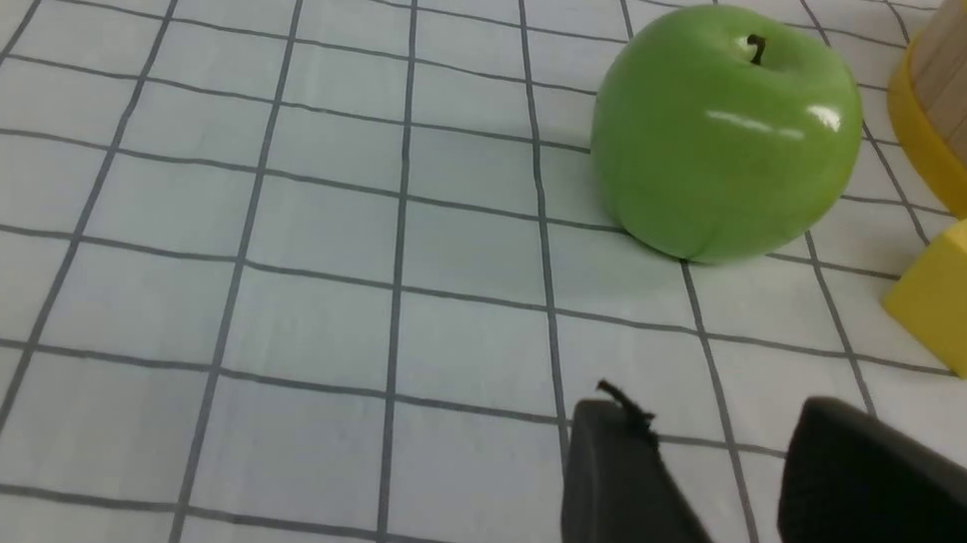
**Question:** Does a 200 millimeters opening suffice to grasp the green apple near (x=724, y=141) across its width?
**Answer:** yes

**Question:** Camera-to-green apple near (x=724, y=141) range? No need to be exact.
**Answer:** 261 millimeters

